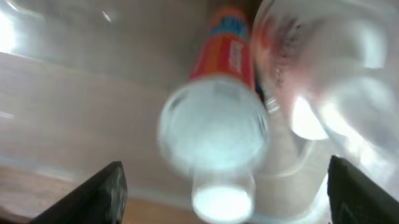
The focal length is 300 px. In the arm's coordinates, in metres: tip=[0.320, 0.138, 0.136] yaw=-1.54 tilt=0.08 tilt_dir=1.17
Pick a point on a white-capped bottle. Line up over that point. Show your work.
White-capped bottle: at (213, 130)
Going straight down, the gripper lands at: (215, 168)
Offset right in the image ≈ -0.001 m
Offset up in the image ≈ 0.015 m
Image right, in the arm's axes = (cos(yaw), sin(yaw)) = (cos(-1.54), sin(-1.54)) = (0.031, -1.000)
Image up, in the arm's axes = (-sin(yaw), cos(yaw)) = (1.000, 0.031)
Move = offset right × image right + offset up × image up = -0.001 × (0.031, -1.000) + 0.015 × (1.000, 0.031) = (0.015, 0.001) m
Target = tip + move = (0.320, 0.138) + (0.015, 0.001) = (0.335, 0.139) m
Length of the move = √(0.015² + 0.001²) = 0.015 m
Already lined up (within 0.02 m)? 0.015 < 0.02, so yes
